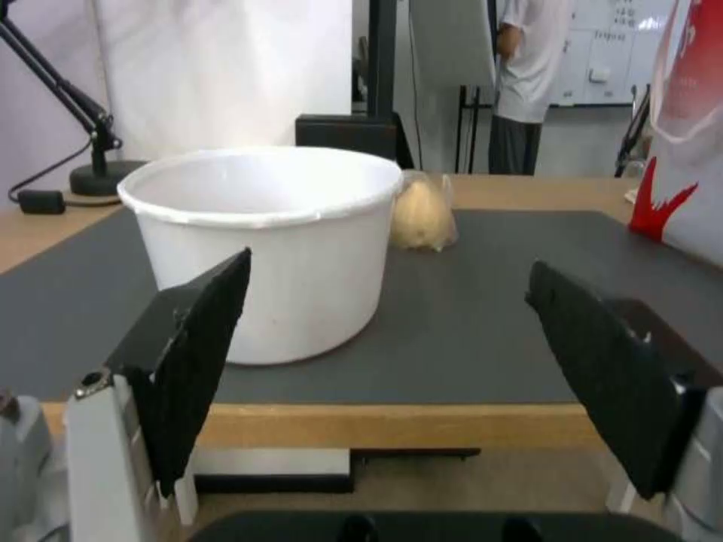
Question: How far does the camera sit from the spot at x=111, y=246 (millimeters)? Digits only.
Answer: 458

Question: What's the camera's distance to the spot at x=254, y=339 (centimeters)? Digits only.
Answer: 27.0

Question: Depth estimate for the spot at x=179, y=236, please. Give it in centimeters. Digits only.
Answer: 23.8

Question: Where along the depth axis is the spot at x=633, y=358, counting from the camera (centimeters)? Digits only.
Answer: 8.4

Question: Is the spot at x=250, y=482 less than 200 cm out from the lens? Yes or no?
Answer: Yes.

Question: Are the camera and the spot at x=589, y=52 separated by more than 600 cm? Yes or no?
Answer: No.

